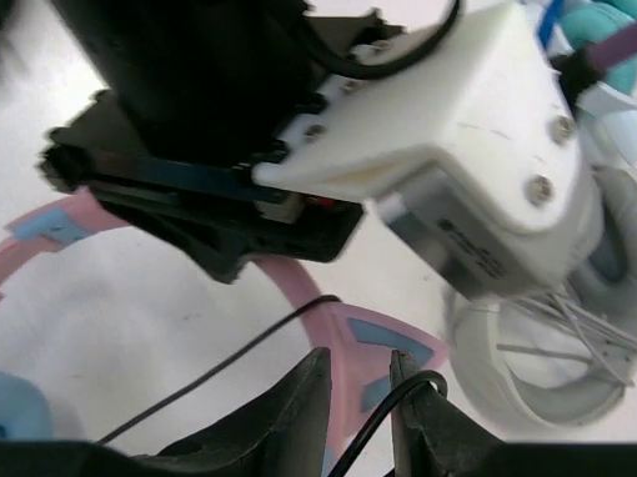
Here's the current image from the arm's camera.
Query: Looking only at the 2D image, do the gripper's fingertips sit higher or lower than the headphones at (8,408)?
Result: Higher
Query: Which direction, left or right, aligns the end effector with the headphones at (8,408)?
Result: Left
